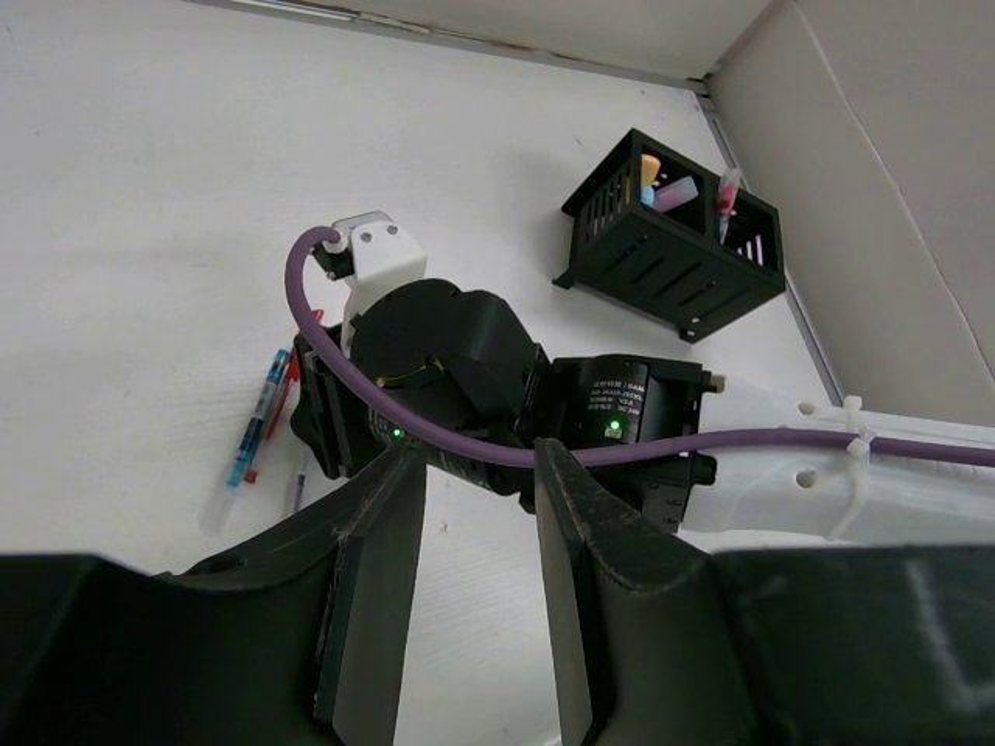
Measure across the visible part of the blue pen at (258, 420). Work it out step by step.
Real size ≈ 11.1 cm
Opposite edges: (232, 486), (287, 349)
Size in the image = √((287 − 232)² + (486 − 349)²) = 148 px
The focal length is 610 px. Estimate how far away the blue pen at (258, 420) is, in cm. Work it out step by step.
Distance from the camera = focal length × real size / size in the image = 610 × 11.1 / 148 = 45.8 cm
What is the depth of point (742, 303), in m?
0.606
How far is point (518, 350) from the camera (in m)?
0.277
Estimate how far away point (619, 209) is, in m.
0.553
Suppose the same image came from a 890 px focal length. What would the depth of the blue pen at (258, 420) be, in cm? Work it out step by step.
Distance from the camera = focal length × real size / size in the image = 890 × 11.1 / 148 = 66.8 cm
